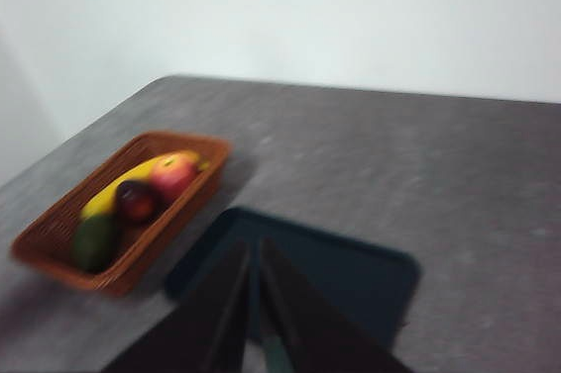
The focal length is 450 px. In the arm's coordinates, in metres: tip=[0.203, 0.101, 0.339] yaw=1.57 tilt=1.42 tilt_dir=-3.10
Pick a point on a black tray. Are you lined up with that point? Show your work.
Black tray: pixel (363, 271)
Where the gripper would land, going straight down: below the image
Error right in the image ≈ 0.049 m
Error up in the image ≈ 0.266 m
Image right, in the arm's axes = (cos(yaw), sin(yaw)) = (cos(1.57), sin(1.57)) = (0.001, 1.000)
Image up, in the arm's axes = (-sin(yaw), cos(yaw)) = (-1.000, 0.001)
Move = error right × image right + error up × image up = 0.049 × (0.001, 1.000) + 0.266 × (-1.000, 0.001) = (-0.266, 0.049) m
Goal = tip + move = (0.203, 0.101) + (-0.266, 0.049) = (-0.063, 0.150) m
Length of the move = √((-0.266)² + 0.049²) = 0.270 m
Lined up (within 0.02 m)? 0.270 ≥ 0.02, so no
